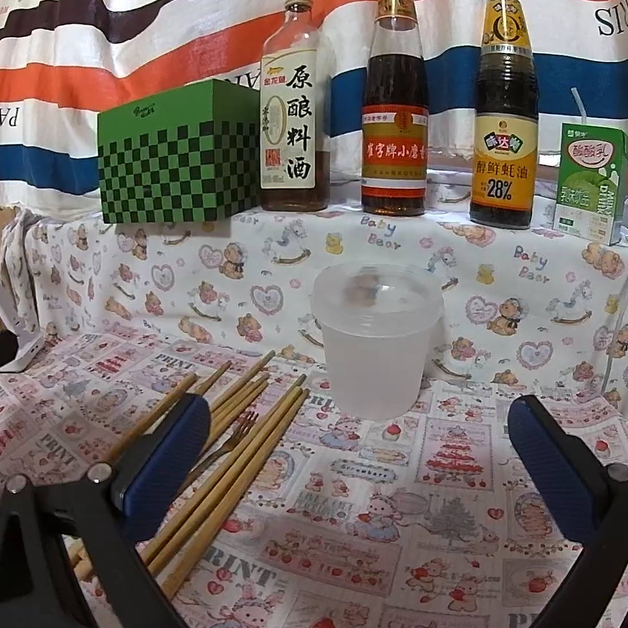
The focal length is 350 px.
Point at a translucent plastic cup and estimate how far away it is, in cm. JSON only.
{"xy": [377, 346], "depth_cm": 22.7}
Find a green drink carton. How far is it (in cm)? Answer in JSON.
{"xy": [590, 177], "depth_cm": 25.7}
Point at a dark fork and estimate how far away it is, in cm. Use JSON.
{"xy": [233, 438], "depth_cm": 23.5}
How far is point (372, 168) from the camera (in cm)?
30.4
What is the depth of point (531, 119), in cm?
24.7
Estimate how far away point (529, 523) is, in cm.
16.4
